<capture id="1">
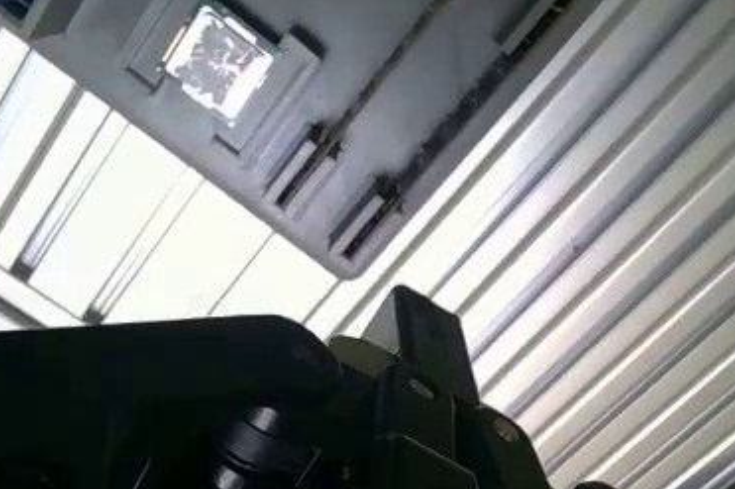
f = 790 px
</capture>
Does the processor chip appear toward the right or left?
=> left
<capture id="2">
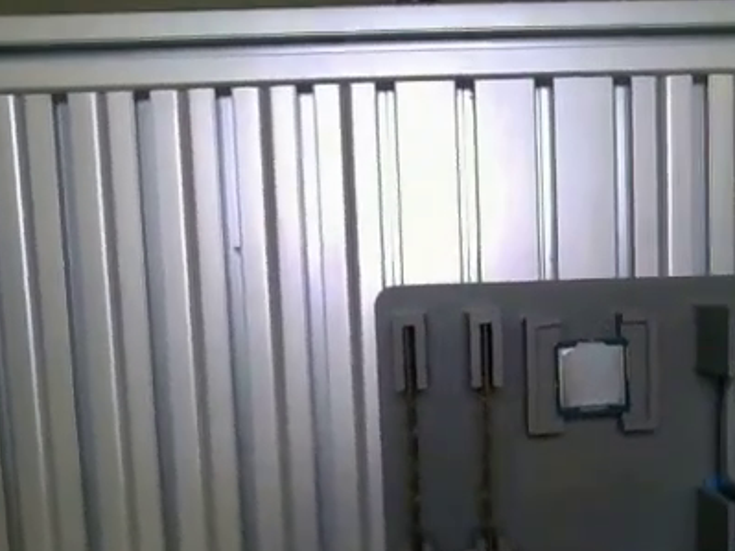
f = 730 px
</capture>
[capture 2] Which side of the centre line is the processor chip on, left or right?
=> right
